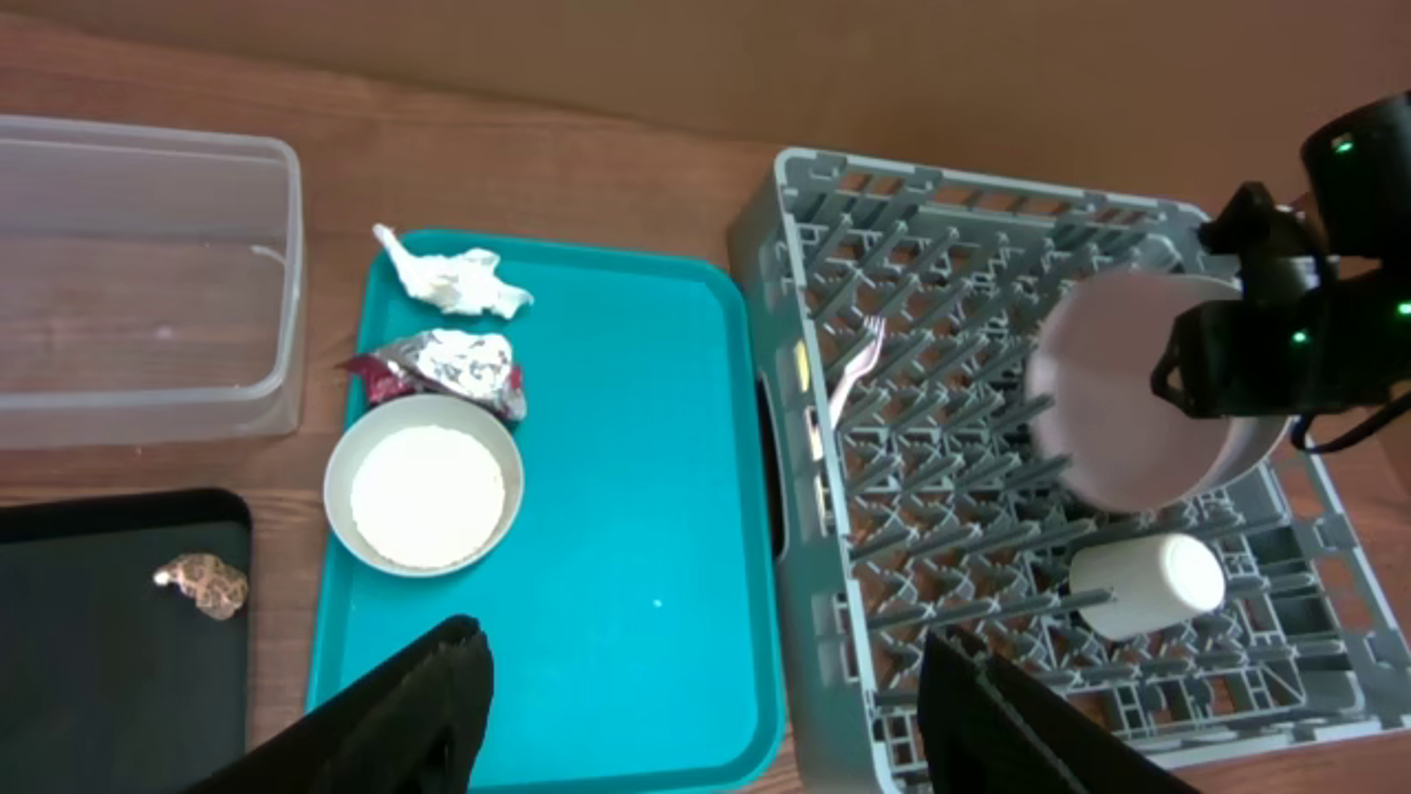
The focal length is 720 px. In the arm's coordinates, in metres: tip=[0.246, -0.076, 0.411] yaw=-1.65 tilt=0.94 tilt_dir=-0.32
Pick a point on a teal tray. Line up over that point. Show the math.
Teal tray: at (620, 594)
Going straight down, the gripper lands at: (500, 715)
Offset right in the image ≈ 0.072 m
Offset up in the image ≈ 0.081 m
Image right, in the arm's axes = (cos(yaw), sin(yaw)) = (cos(-1.65), sin(-1.65)) = (-0.079, -0.997)
Image up, in the arm's axes = (-sin(yaw), cos(yaw)) = (0.997, -0.079)
Move = offset right × image right + offset up × image up = 0.072 × (-0.079, -0.997) + 0.081 × (0.997, -0.079) = (0.075, -0.078) m
New position = tip + move = (0.246, -0.076) + (0.075, -0.078) = (0.321, -0.154) m
Length of the move = √(0.075² + (-0.078)²) = 0.108 m
Lined up already (within 0.02 m)? 0.108 ≥ 0.02, so no
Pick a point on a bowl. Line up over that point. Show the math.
Bowl: at (424, 409)
Going straight down, the gripper lands at: (500, 715)
Offset right in the image ≈ -0.076 m
Offset up in the image ≈ 0.188 m
Image right, in the arm's axes = (cos(yaw), sin(yaw)) = (cos(-1.65), sin(-1.65)) = (-0.079, -0.997)
Image up, in the arm's axes = (-sin(yaw), cos(yaw)) = (0.997, -0.079)
Move = offset right × image right + offset up × image up = -0.076 × (-0.079, -0.997) + 0.188 × (0.997, -0.079) = (0.193, 0.061) m
New position = tip + move = (0.246, -0.076) + (0.193, 0.061) = (0.439, -0.015) m
Length of the move = √(0.193² + 0.061²) = 0.202 m
Lined up already (within 0.02 m)? 0.202 ≥ 0.02, so no
